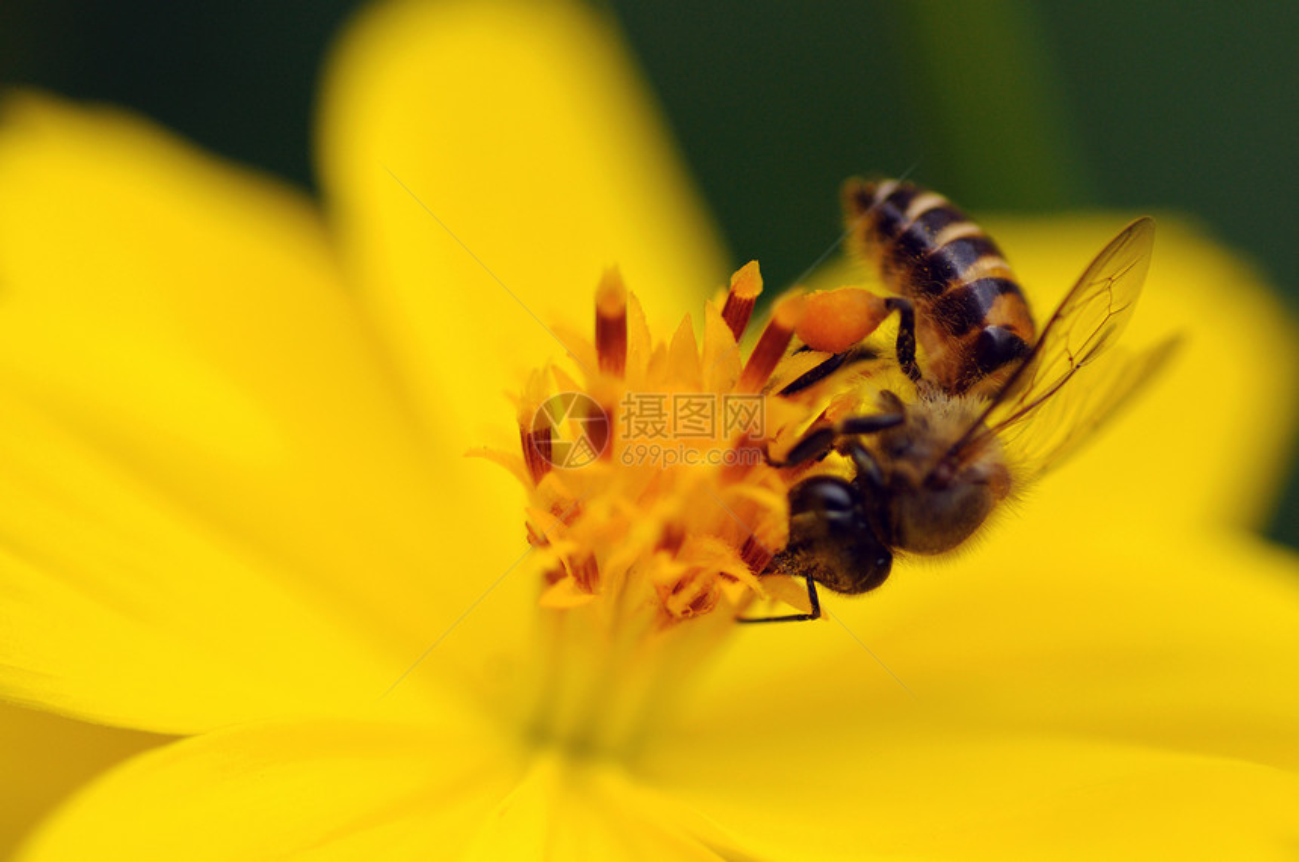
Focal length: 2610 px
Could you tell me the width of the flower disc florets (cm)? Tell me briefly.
Close to 0.8 cm.

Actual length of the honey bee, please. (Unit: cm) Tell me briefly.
Probably 1.4 cm.

